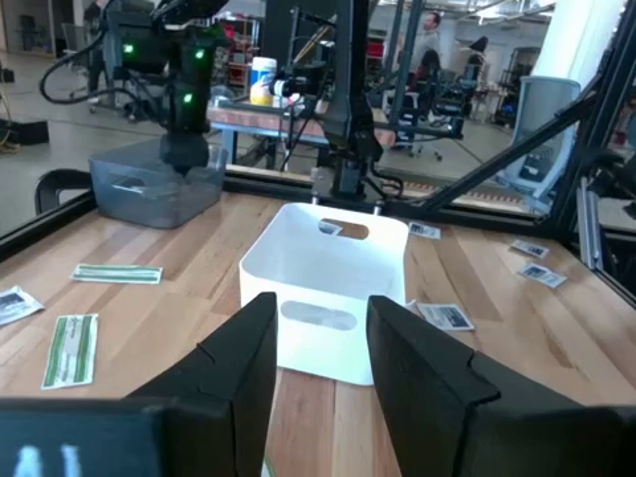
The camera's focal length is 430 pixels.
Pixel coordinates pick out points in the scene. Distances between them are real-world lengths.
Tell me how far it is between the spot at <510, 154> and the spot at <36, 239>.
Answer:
Looks like 27.7 inches.
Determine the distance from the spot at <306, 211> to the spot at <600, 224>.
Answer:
About 20.2 inches.
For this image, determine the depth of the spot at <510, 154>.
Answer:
I'd say 28.3 inches.
